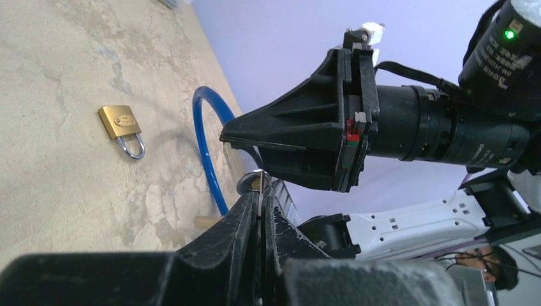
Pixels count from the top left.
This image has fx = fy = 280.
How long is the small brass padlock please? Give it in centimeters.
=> about 5.8 cm
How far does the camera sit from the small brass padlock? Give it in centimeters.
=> about 27.1 cm
